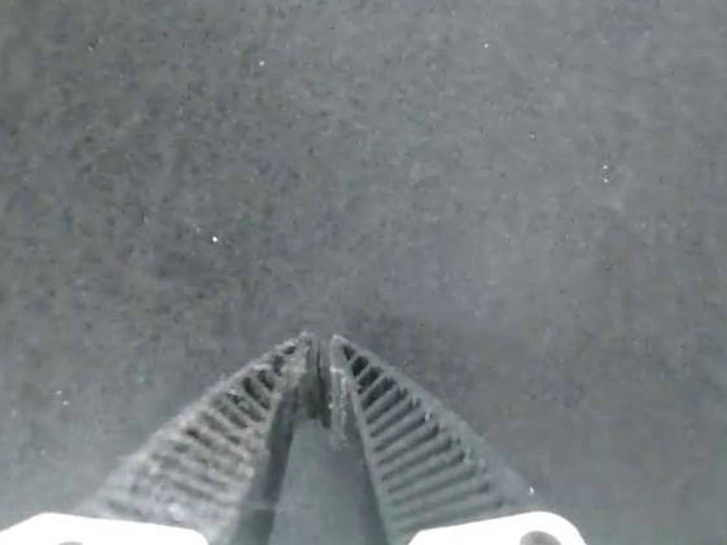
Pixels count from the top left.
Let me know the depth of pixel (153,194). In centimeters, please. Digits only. 13.5
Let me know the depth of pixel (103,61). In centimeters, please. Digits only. 13.8
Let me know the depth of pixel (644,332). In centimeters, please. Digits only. 13.8
